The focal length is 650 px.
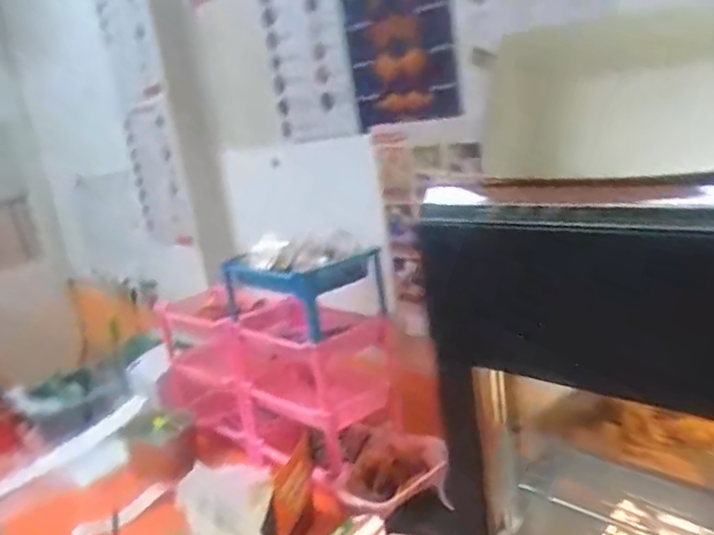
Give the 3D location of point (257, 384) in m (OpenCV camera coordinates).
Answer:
(-0.227, 0.268, 1.493)

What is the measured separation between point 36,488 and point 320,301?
2.786ft

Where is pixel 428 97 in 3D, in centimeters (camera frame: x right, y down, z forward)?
(14.0, -33.4, 128.0)

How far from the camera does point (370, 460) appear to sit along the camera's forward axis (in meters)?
1.244

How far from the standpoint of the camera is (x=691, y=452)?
0.586m

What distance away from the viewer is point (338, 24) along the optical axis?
133.7cm

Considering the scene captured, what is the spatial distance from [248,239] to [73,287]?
1.116 meters

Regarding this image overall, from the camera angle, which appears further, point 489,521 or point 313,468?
point 313,468

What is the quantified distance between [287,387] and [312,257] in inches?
17.50

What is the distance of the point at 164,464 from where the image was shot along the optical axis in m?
1.460

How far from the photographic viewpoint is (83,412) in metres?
1.745

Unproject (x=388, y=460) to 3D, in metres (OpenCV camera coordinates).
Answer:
(0.060, 0.374, 1.260)

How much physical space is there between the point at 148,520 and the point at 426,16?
43.99 inches

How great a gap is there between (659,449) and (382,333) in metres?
0.755

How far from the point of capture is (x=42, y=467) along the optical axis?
5.014ft

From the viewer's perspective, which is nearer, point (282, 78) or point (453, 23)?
point (453, 23)

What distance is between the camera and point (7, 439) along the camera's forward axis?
1.727 m

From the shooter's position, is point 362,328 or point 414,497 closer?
point 414,497

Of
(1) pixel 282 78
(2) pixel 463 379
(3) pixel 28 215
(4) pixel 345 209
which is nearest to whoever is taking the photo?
(2) pixel 463 379

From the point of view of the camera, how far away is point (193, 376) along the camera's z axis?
1.653 meters

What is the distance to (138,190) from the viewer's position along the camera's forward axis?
1.999 metres

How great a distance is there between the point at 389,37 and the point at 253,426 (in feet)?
2.871

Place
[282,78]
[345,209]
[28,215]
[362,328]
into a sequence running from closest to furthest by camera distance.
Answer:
[362,328] → [282,78] → [345,209] → [28,215]
